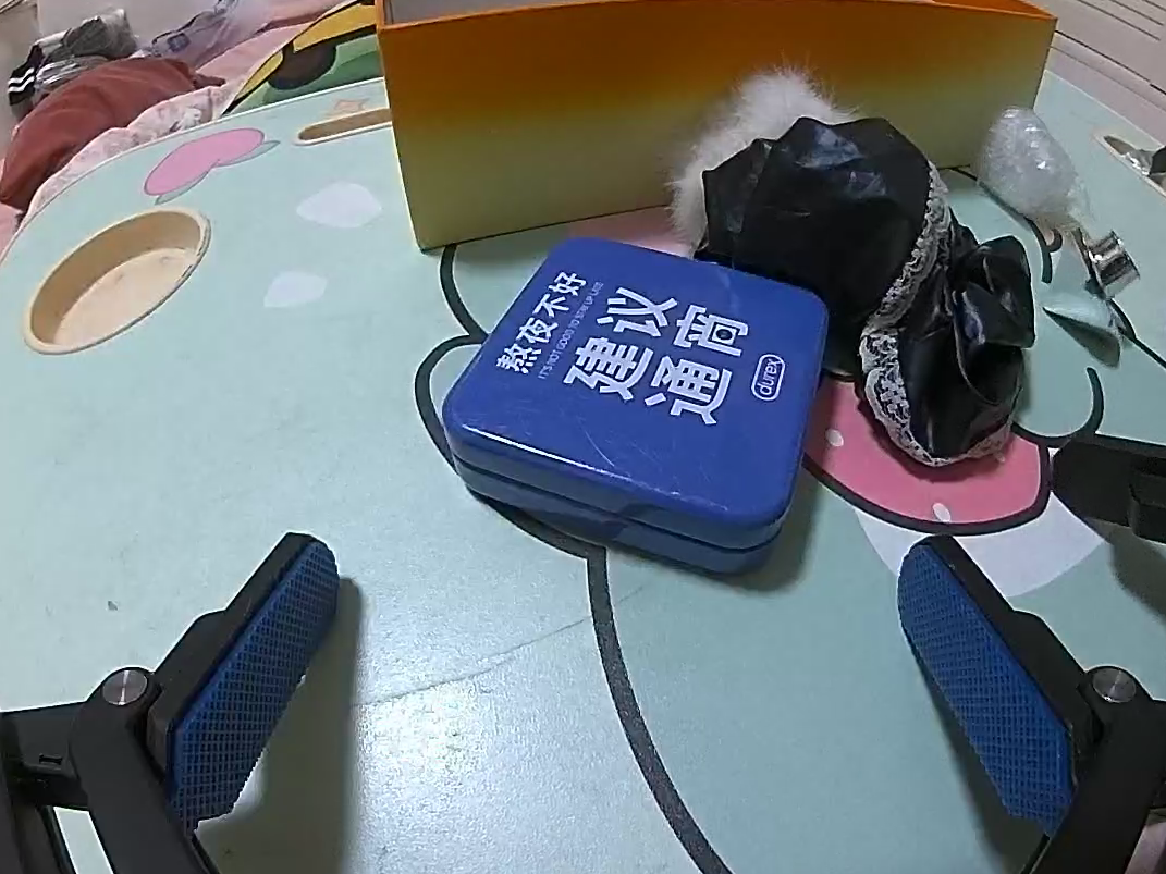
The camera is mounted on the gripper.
Tell me the distance from the camera to the blue tin at (633, 404). Give it in centimetres.
The blue tin at (633, 404) sits about 12.0 centimetres away.
How wide does the hand have to open to take the blue tin at (633, 404)? Give it in centimetres.
Around 6.3 centimetres, I'd say.
